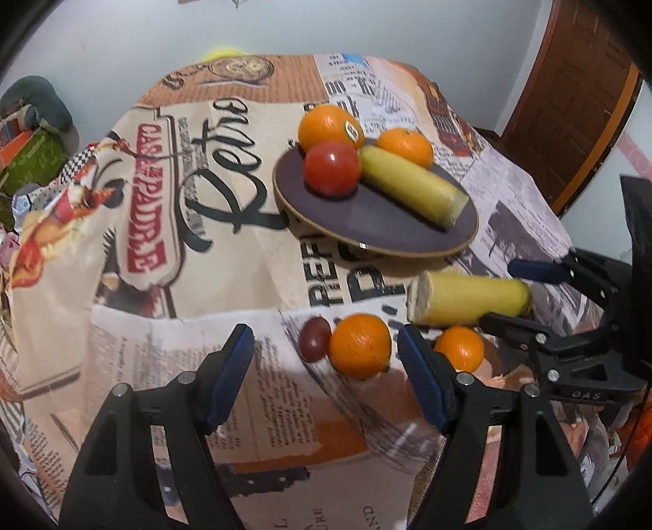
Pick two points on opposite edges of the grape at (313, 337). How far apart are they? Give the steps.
Actual span: about 2.9 cm
Opposite edges: (309, 363), (318, 315)
Apparent span = sqrt((318 - 309)^2 + (363 - 315)^2) = 49 px
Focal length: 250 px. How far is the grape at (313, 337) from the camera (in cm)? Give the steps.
Depth = focal length * actual span / apparent span = 250 * 2.9 / 49 = 14.8 cm
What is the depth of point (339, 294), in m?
0.17
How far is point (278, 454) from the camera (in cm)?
10.6
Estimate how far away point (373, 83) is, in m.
0.37
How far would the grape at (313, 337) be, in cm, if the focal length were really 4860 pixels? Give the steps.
Depth = focal length * actual span / apparent span = 4860 * 2.9 / 49 = 287.6 cm
